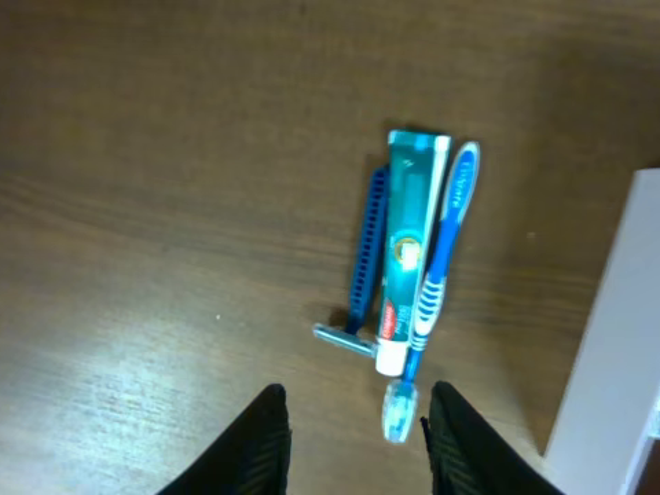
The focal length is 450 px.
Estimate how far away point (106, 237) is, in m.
0.317
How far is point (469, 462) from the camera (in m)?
0.063
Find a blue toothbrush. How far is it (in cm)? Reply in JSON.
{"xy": [399, 403], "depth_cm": 27.9}
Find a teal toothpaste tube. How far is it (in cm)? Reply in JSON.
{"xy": [418, 150], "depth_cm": 26.1}
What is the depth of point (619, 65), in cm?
24.6
